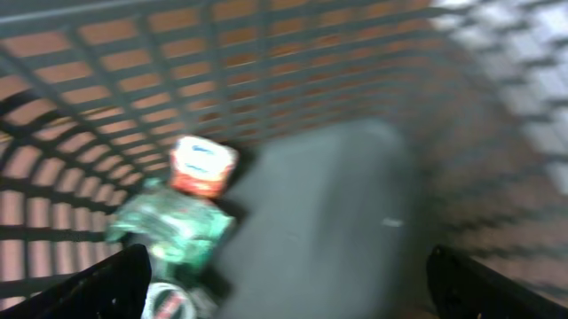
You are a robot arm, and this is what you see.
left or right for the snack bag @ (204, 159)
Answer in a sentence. Aligning the TCP with the snack bag @ (204, 159) requires a shift to the left.
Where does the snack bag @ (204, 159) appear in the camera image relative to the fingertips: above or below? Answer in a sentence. The snack bag @ (204, 159) appears above the fingertips in the camera image.
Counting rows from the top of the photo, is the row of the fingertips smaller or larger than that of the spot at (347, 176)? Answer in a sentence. The row number is larger for the fingertips.
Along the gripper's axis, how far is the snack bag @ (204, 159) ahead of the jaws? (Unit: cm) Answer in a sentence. Counting only the direction the gripper points, the snack bag @ (204, 159) is ahead of the jaw tips by 18.6 cm.
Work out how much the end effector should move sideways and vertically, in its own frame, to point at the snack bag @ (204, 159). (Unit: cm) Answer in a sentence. The in-plane displacement from the gripper axis to the snack bag @ (204, 159) amounts to 8.1 cm to the left and 5.4 cm down.
